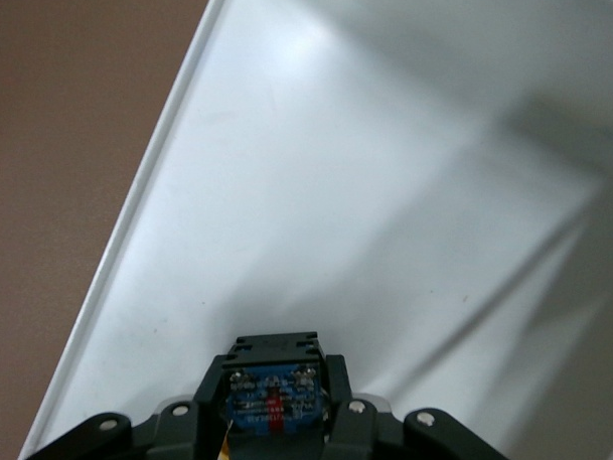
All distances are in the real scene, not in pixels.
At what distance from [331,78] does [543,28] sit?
0.08 metres

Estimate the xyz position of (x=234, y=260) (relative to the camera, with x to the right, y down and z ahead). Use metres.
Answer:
(-0.030, 0.013, 0.162)

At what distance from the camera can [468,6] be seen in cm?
14.5

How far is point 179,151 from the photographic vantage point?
6.22 inches

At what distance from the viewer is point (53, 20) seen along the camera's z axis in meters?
0.16

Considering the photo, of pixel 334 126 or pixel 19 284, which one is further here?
pixel 19 284

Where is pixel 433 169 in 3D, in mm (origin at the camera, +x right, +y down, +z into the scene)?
(51, -24, 157)

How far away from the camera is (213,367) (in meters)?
0.15

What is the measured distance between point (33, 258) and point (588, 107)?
0.24m

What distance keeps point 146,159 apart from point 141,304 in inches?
2.42

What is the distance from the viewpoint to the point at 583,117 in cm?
15.4

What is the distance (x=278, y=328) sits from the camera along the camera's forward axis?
16.6cm

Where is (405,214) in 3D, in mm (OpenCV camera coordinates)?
(40, -6, 159)

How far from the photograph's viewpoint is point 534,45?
0.15 m

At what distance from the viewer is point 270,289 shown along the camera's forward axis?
163mm

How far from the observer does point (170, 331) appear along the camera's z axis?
6.55 inches

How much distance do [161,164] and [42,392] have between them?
0.13 metres

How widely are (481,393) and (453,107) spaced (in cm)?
12.2

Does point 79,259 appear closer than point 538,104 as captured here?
No

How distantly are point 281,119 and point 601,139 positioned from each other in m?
0.13
